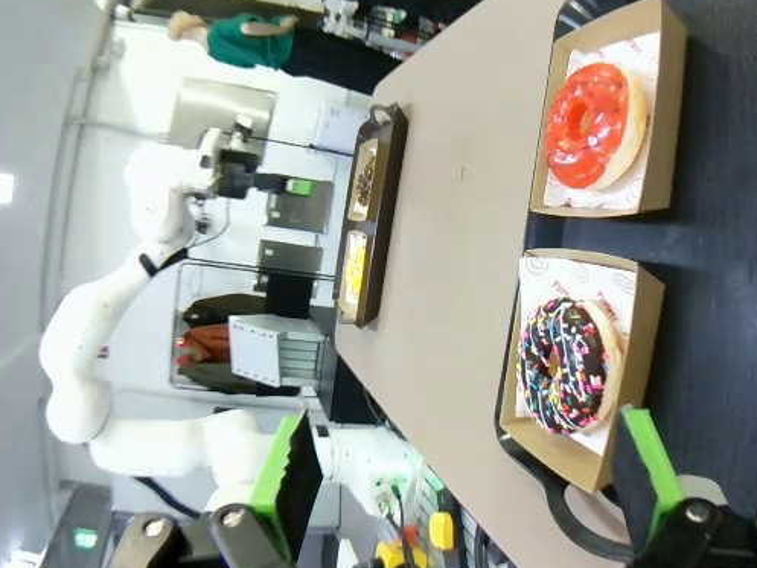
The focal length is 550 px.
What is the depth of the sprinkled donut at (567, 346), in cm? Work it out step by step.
True size ≈ 9.0 cm
Edge pixels: (569, 299), (569, 433)
Size in pixels = 433 − 299 = 134 px
Depth = focal length × true size / size in pixels = 550 × 9.0 / 134 = 36.9 cm
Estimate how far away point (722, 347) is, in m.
0.281
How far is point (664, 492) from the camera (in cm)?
10.0
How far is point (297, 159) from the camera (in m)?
4.565
